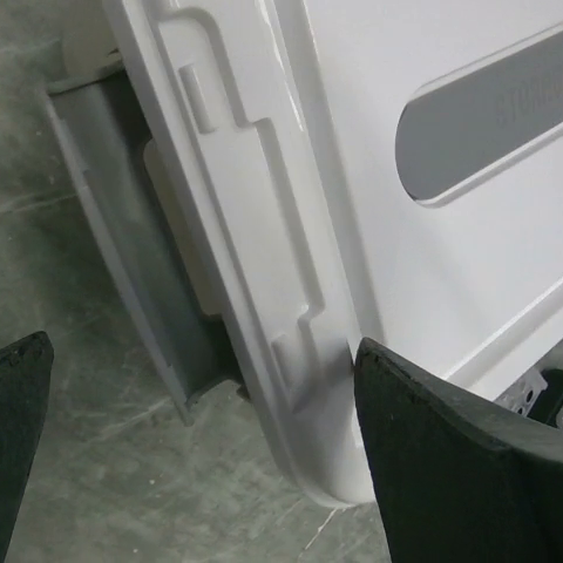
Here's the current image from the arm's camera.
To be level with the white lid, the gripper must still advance 0.075 metres.
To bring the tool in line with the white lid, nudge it right.
